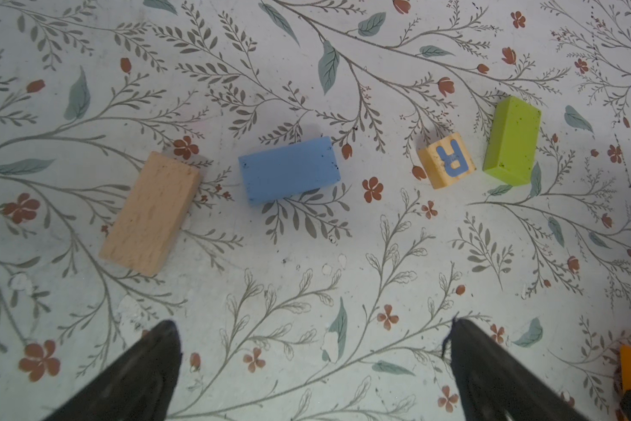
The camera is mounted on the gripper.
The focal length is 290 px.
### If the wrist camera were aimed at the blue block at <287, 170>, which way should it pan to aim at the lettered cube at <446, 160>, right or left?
right

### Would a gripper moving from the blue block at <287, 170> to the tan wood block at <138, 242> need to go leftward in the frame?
yes

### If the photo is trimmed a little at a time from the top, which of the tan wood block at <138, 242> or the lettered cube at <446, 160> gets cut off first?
the lettered cube

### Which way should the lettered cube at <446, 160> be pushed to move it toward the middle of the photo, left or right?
left

